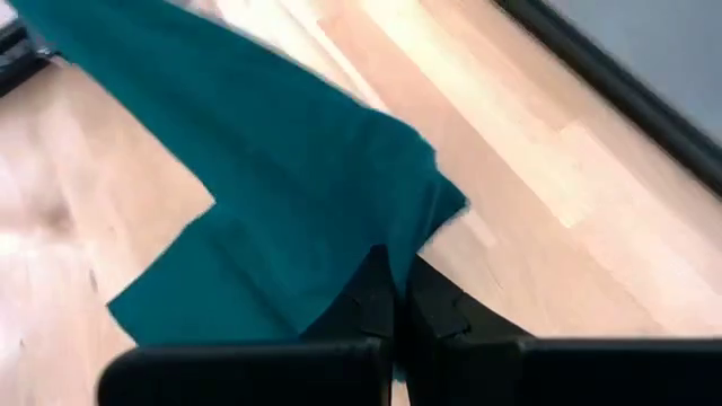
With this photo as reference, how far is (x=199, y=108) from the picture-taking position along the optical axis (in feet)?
0.491

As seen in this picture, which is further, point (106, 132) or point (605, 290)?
point (106, 132)

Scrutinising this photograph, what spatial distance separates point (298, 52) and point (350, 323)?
372mm

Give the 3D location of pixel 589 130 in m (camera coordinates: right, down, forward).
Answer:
(0.193, -0.063, 0.307)

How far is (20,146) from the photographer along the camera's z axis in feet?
1.372

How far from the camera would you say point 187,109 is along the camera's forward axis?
15.2 centimetres

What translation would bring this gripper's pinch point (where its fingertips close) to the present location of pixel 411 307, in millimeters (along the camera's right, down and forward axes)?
(0, 3, -33)

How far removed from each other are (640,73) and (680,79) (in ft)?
0.099

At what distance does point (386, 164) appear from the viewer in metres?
0.109

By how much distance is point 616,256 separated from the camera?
0.914 ft

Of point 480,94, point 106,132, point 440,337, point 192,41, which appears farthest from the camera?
point 106,132

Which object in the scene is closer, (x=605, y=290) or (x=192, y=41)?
(x=192, y=41)

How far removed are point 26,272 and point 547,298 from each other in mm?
496

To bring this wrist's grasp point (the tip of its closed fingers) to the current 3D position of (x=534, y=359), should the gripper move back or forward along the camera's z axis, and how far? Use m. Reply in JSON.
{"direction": "back", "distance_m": 0.073}

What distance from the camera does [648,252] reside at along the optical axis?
275mm

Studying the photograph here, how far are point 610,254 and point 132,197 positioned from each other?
43.8 cm

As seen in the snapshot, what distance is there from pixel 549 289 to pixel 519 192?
80 mm

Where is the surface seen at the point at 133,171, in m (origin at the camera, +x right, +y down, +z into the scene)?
(-0.238, -0.034, 0.380)

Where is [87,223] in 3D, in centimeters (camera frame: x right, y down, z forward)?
(-28.2, 2.0, 37.4)

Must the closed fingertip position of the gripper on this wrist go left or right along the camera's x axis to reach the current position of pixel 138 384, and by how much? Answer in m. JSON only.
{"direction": "left", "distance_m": 0.032}

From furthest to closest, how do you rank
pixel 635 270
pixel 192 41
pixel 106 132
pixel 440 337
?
pixel 106 132
pixel 635 270
pixel 192 41
pixel 440 337

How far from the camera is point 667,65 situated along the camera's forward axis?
30.3 cm

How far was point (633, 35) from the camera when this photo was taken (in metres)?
0.316

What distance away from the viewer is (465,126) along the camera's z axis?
1.075 feet

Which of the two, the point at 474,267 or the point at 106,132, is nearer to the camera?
the point at 474,267

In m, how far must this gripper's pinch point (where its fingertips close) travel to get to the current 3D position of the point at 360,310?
0.044

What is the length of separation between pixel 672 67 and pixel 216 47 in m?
0.358
